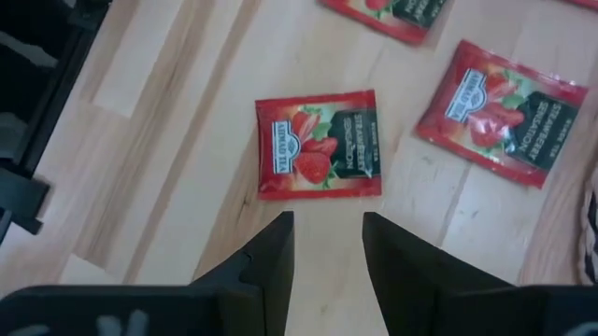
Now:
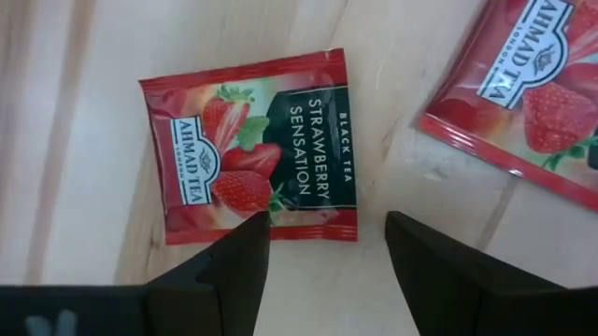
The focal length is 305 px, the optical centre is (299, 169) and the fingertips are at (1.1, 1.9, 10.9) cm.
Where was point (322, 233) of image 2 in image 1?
[360, 192]
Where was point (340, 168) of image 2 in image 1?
[371, 153]
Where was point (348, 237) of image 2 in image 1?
[376, 194]
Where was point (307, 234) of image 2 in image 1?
[350, 193]
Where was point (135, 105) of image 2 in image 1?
[249, 113]
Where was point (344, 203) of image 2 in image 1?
[373, 173]
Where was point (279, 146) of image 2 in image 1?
[337, 139]
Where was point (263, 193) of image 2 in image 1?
[324, 167]
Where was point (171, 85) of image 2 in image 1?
[274, 103]
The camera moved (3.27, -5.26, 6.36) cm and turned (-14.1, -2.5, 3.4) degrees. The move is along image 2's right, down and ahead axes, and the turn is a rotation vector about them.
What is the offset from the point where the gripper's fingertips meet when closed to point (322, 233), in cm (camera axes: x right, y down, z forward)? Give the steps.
Same point in image 1: (360, 192)
Lens distortion: small
With the camera's turn undone = (360, 192) rotated by (14.1, 2.5, -3.4) degrees = (374, 112)
Parallax in y = 112 - 233 = -121 px
Pixels from centre = 112 - 169 = -57 px
Depth = (focal length * move down - pixels from centre * move ahead) / parallax = (305 * (-5.26) - (-57) * 6.36) / (-121) = (-1604.3 - (-362.52)) / (-121) = -1241.78 / (-121) = 10.3 cm
Right of the camera = (x - centre x) * depth / focal length = (322 - 299) * 10.3 / 305 = 0.8 cm
Down from the camera = (y - centre y) * depth / focal length = (233 - 169) * 10.3 / 305 = 2.2 cm
Offset = (right, down, depth) - fingertips = (0.8, 2.2, 10.3) - (1.1, 1.9, 10.9) = (-0.3, 0.3, -0.6) cm
Is that point where the fingertips would close? yes
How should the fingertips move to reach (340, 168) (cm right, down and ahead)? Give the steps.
Same point in image 1: (371, 153)
Lens distortion: small
With the camera's turn undone = (371, 153) rotated by (14.1, 2.5, -3.4) degrees = (386, 70)
Parallax in y = 70 - 168 = -98 px
Pixels from centre = 70 - 169 = -99 px
Depth = (focal length * move down - pixels from centre * move ahead) / parallax = (305 * (-5.26) - (-99) * 6.36) / (-98) = (-1604.3 - (-629.64)) / (-98) = -974.66 / (-98) = 9.9 cm
Right of the camera = (x - centre x) * depth / focal length = (340 - 299) * 9.9 / 305 = 1.3 cm
Down from the camera = (y - centre y) * depth / focal length = (168 - 169) * 9.9 / 305 = 0.0 cm
Offset = (right, down, depth) - fingertips = (1.3, 0.0, 9.9) - (1.1, 1.9, 10.9) = (0.2, -1.9, -1.0) cm
Is that point where the fingertips would close? no
